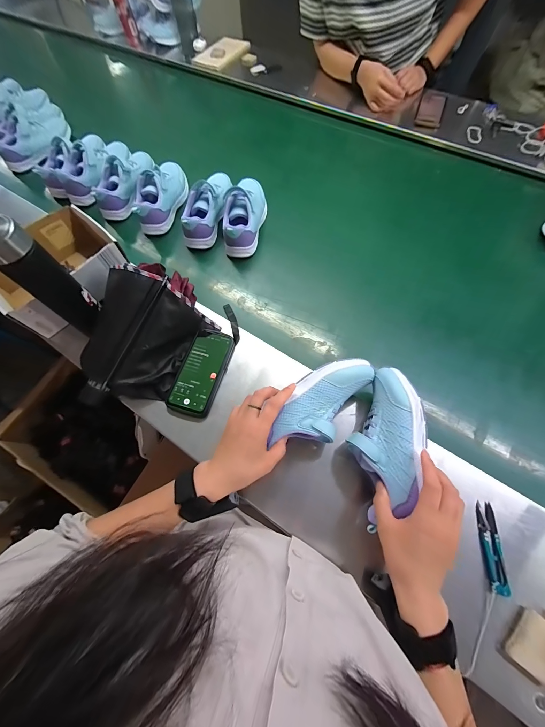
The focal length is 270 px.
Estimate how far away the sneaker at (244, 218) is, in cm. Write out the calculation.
Opposite edges: (250, 178), (238, 258)
Physical size parallel to the image plane ≈ 19.4 cm
Apparent size = √((250 - 238)² + (258 - 178)²) = 81 px
Distance from the camera = focal length × physical size / apparent size = 270 × 19.4 / 81 = 64.7 cm
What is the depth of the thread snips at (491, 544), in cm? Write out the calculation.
Opposite edges: (484, 503), (504, 597)
Physical size parallel to the image plane ≈ 13.4 cm
Apparent size = √((504 - 484)² + (597 - 503)²) = 96 px
Distance from the camera = focal length × physical size / apparent size = 270 × 13.4 / 96 = 37.7 cm
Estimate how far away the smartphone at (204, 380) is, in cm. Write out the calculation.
Opposite edges: (217, 332), (184, 414)
Physical size parallel to the image plane ≈ 16.4 cm
Apparent size = √((217 - 184)² + (414 - 332)²) = 88 px
Distance from the camera = focal length × physical size / apparent size = 270 × 16.4 / 88 = 50.3 cm
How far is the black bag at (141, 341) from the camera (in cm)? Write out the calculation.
Opposite edges: (92, 331), (219, 331)
Physical size parallel to the image plane ≈ 22.1 cm
Apparent size = 219 - 92 = 127 px
Distance from the camera = focal length × physical size / apparent size = 270 × 22.1 / 127 = 47.0 cm
